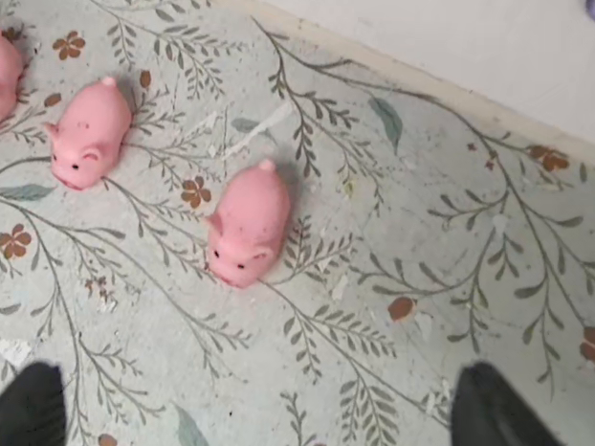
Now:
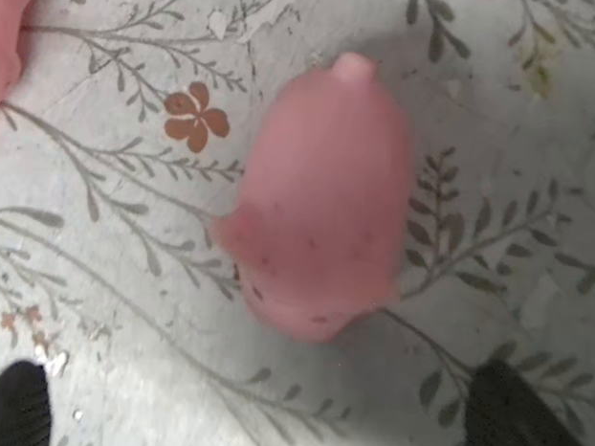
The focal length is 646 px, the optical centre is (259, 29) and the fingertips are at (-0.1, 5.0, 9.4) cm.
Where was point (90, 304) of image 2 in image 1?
[132, 277]
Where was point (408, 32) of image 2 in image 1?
[296, 163]
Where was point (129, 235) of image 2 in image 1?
[156, 245]
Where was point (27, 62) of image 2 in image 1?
[119, 159]
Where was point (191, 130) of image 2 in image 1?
[193, 197]
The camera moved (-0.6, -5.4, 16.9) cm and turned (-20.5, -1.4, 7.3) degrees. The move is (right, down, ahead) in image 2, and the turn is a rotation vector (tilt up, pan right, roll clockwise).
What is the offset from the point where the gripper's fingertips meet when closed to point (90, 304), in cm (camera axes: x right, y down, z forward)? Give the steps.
In image 1: (132, 277)
Lens distortion: small
With the camera's turn undone = (132, 277) rotated by (20.5, 1.4, -7.3) degrees = (173, 47)
Disparity in y = 47 - 304 = -257 px
Pixels from centre = 47 - 29 = 18 px
Depth = (focal length · move down - pixels from centre · move ahead) / disparity = (646 · (-5.4) - 18 · 16.9) / (-257) = (-3488.4 - 304.2) / (-257) = -3792.6 / (-257) = 14.8 cm
Right of the camera ≈ -3.9 cm
Down from the camera ≈ 5.9 cm
Offset = (right, down, depth) - fingertips = (-3.9, 5.9, 14.8) - (-0.1, 5.0, 9.4) = (-3.8, 0.9, 5.4) cm
Between the fingers? no
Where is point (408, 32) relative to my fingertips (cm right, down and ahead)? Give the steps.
In image 1: (296, 163)
Lens distortion: small, but non-square pixels can throw off triangulation
Depth ≈ 13.4 cm
Right of the camera = (x - centre x) · depth / focal length = (408 - 259) · 13.4 / 646 = 3.1 cm
Down from the camera = (y - centre y) · depth / focal length = (32 - 29) · 13.4 / 646 = 0.1 cm
Offset = (right, down, depth) - fingertips = (3.1, 0.1, 13.4) - (-0.1, 5.0, 9.4) = (3.2, -4.9, 4.0) cm
Between the fingers? no
